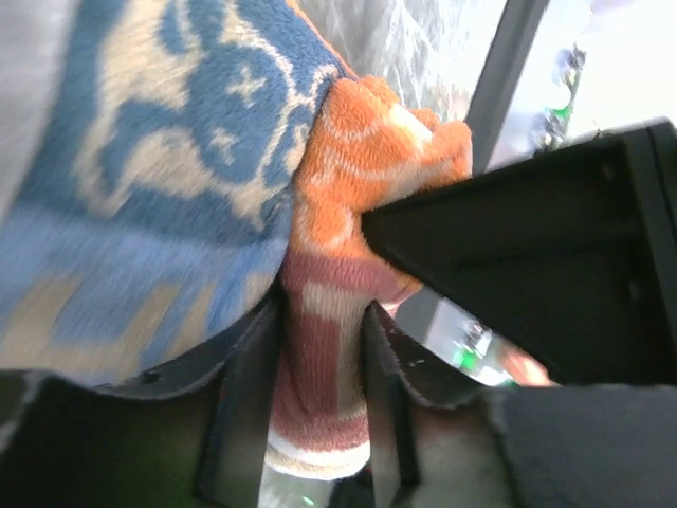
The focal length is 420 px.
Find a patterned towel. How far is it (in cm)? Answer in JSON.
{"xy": [374, 152], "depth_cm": 12.3}
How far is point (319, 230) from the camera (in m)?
0.127
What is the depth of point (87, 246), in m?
0.088
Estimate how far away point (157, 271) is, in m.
0.105
